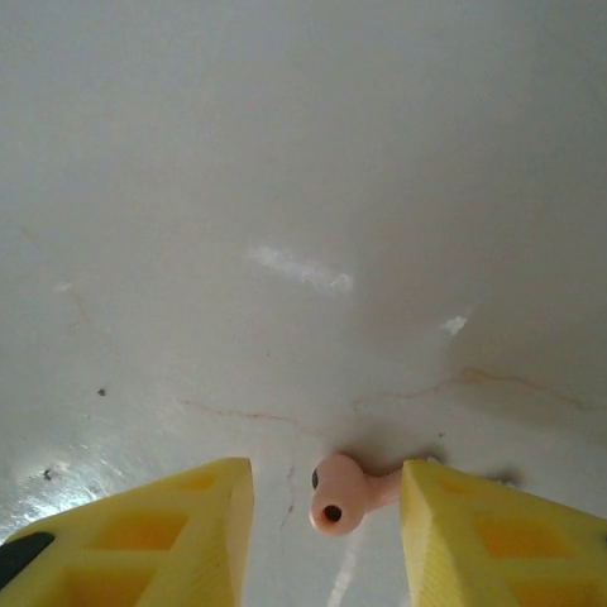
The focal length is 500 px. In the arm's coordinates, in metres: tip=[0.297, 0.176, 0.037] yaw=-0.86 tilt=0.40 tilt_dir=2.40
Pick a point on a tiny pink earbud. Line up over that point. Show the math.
Tiny pink earbud: at (345, 492)
Spot straight below the gripper: (368, 403)
Offset right in the image: about 0.000 m
Offset up in the image: about -0.016 m
Image right, in the arm's axes = (cos(yaw), sin(yaw)) = (cos(-0.86), sin(-0.86)) = (0.652, -0.758)
Image up, in the arm's axes = (-sin(yaw), cos(yaw)) = (0.758, 0.652)
Move = offset right * image right + offset up * image up = 0.000 * (0.652, -0.758) + (-0.016) * (0.758, 0.652) = (-0.012, -0.010) m
New position = tip + move = (0.297, 0.176) + (-0.012, -0.010) = (0.285, 0.166) m
Distance to move = sqrt((-0.012)^2 + (-0.010)^2) = 0.016 m
Lined up before the move (within 0.02 m)? 0.016 < 0.02, so yes
